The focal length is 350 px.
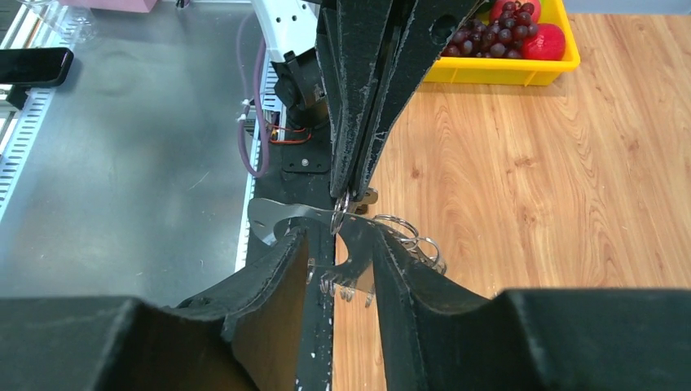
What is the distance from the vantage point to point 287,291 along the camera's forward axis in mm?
97

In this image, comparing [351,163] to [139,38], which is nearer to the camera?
[351,163]

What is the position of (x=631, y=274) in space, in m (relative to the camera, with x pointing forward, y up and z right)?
(0.466, -0.110, 0.389)

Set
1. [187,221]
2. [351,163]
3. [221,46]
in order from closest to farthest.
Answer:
[351,163]
[187,221]
[221,46]

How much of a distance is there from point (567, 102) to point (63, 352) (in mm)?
695

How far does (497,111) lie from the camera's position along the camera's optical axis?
56.6cm

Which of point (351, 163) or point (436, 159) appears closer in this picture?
point (351, 163)

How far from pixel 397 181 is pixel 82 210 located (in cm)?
45.2

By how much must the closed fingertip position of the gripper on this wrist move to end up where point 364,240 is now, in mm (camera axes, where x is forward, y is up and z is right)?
(3, -3, 16)

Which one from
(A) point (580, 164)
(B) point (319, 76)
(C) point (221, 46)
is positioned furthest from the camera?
(C) point (221, 46)

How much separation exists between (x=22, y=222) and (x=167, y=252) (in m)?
0.22

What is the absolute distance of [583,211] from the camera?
50.0cm

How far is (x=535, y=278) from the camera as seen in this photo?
0.46 metres

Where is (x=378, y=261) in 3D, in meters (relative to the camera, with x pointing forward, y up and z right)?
(0.124, -0.024, 0.013)

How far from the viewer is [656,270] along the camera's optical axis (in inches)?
18.45

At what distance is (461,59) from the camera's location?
0.53 m

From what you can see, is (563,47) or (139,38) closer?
(563,47)

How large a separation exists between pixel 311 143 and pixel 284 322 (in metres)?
0.45

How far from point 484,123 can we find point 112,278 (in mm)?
582

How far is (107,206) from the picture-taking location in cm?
49.4

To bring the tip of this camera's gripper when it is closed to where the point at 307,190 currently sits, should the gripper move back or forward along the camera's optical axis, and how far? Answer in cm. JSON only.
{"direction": "forward", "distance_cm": 35.7}

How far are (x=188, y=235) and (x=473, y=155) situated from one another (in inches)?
16.98

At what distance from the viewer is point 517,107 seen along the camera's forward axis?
1.867 feet

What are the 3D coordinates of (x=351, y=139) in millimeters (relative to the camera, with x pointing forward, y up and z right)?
(135, 21, 4)

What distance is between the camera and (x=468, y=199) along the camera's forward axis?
506 mm

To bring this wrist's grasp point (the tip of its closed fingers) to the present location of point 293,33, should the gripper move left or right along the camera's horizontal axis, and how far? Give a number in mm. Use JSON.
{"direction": "left", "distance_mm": 49}

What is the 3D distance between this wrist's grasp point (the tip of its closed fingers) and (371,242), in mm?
19
